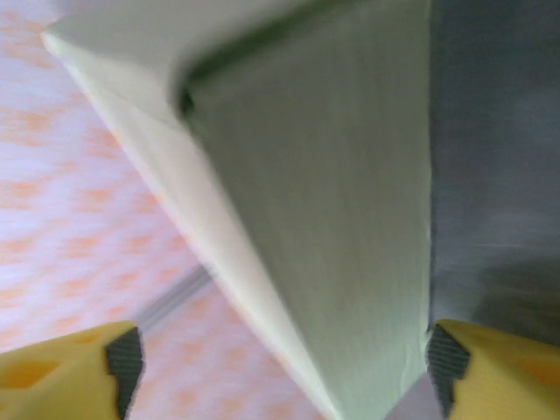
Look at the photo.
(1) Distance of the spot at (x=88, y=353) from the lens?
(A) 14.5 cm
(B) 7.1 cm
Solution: B
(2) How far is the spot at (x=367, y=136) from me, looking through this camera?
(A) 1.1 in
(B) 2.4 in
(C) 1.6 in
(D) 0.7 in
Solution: B
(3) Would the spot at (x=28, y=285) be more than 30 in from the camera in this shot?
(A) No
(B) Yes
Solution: A
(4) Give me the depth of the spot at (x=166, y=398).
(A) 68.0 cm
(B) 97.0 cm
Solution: A
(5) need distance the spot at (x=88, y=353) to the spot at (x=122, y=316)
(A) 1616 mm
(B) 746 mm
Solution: B
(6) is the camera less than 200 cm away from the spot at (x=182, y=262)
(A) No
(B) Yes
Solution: B
